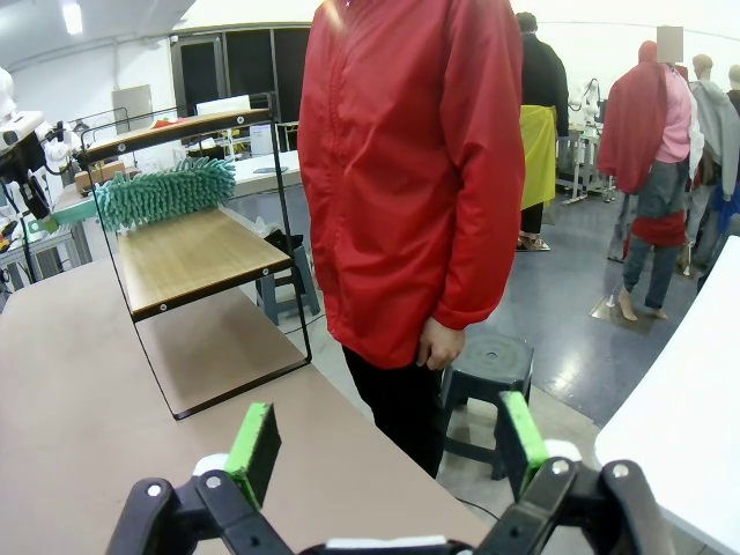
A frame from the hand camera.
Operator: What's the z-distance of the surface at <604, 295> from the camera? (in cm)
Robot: 228.9 cm, roughly.
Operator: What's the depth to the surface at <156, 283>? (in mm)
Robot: It's roughly 465 mm from the lens.
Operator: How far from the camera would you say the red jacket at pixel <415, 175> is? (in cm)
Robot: 58.3 cm from the camera.
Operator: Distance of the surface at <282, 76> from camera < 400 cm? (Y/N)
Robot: N.
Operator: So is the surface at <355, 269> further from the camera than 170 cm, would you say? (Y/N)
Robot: N.
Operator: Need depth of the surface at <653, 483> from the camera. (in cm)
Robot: Around 33.1 cm.
